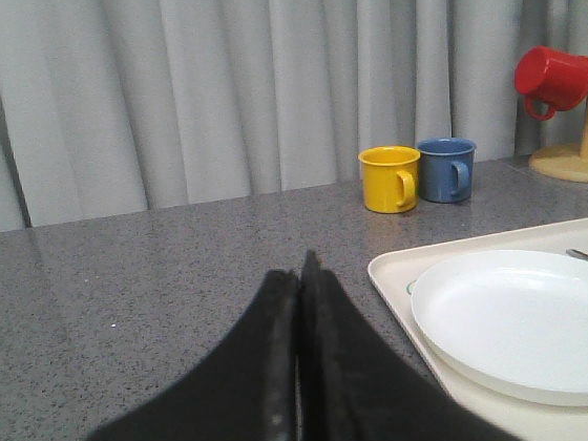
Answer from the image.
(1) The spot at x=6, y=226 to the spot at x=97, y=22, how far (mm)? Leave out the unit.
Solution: 301
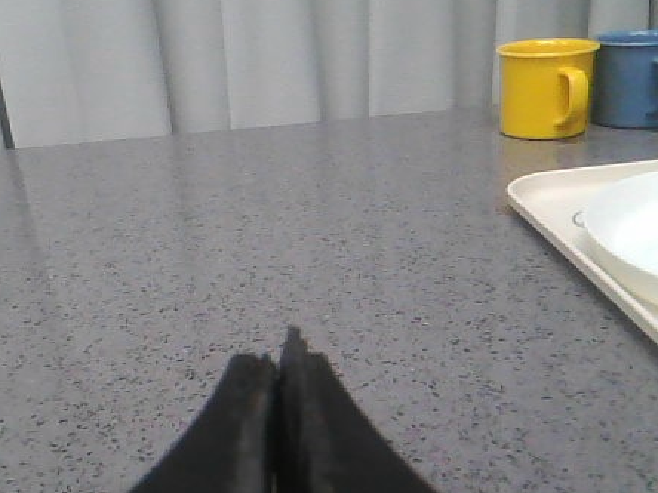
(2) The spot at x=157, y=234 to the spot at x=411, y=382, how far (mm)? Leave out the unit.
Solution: 226
